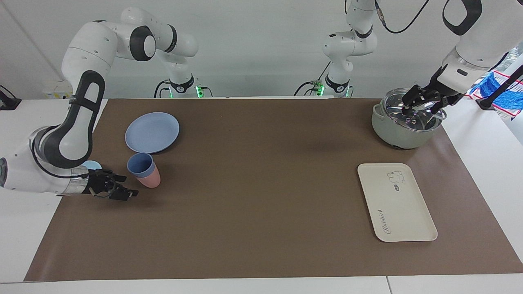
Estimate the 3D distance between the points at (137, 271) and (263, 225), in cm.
42.3
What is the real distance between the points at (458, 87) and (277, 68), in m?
1.42
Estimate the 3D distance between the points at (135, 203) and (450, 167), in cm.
125.4
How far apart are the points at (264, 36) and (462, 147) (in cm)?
125.1
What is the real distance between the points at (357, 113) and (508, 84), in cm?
71.3
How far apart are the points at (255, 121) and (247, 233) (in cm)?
51.5
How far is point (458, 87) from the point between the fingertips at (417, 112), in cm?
20.4
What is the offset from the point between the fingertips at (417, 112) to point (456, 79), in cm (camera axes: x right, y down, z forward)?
-4.1, -4.2, -19.9
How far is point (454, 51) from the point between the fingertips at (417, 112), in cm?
21.3
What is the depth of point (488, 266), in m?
0.82
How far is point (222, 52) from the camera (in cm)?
173.0
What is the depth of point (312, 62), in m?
1.83
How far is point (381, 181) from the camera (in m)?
0.98
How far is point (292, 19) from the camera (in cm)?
155.8
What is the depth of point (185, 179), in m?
0.98
